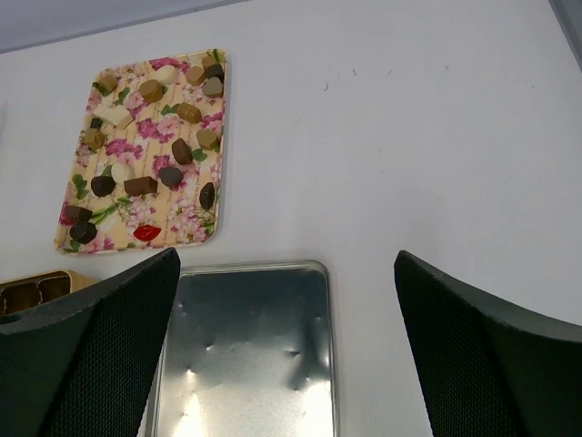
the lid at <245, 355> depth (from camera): 35.7 cm.
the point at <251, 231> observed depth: 40.7 cm.
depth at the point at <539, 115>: 39.8 cm.
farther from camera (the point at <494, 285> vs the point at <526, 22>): The point at <526, 22>.
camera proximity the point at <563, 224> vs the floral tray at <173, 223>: The point at <563, 224>.
